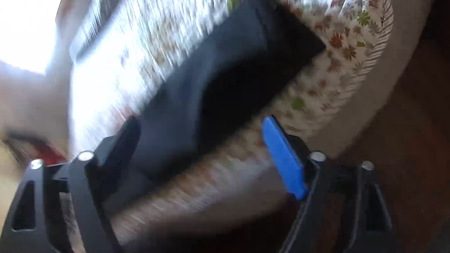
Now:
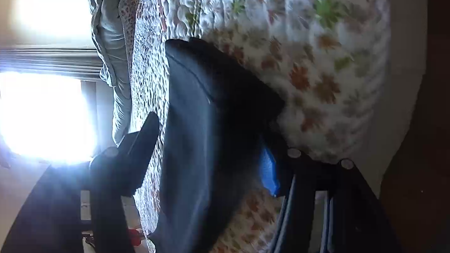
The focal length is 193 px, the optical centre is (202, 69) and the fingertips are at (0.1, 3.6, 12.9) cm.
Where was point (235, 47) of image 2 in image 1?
[297, 8]
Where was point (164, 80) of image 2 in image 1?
[199, 8]
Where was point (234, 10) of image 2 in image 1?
out of view
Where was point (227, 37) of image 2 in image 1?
[292, 0]
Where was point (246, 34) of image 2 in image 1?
[309, 4]
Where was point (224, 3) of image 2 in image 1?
out of view
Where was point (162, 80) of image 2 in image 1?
[195, 7]
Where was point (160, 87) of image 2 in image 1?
[188, 13]
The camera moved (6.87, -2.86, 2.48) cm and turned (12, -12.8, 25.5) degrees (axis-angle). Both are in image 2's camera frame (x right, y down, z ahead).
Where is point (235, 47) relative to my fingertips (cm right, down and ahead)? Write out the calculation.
Match in image 1: (297, 8)
Lens distortion: too large to triangulate
Estimated depth ≈ 14.7 cm
Right of the camera = (x - centre x) × depth / focal length = (235 - 202) × 14.7 / 193 = 2.5 cm
Down from the camera = (y - centre y) × depth / focal length = (47 - 69) × 14.7 / 193 = -1.7 cm
From the fingertips = (right, down, depth) - fingertips = (2.5, -1.7, 14.7) - (0.1, 3.6, 12.9) = (2.4, -5.3, 1.8) cm
Between the fingers? no
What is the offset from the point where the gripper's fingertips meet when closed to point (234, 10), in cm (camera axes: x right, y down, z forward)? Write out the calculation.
Match in image 1: out of view, so can't triangulate
Estimated depth ≈ 14.6 cm
Right of the camera ≈ 2.6 cm
Down from the camera ≈ -4.7 cm
From the fingertips = (right, down, depth) - fingertips = (2.6, -4.7, 14.6) - (0.1, 3.6, 12.9) = (2.5, -8.3, 1.7) cm
Between the fingers? no
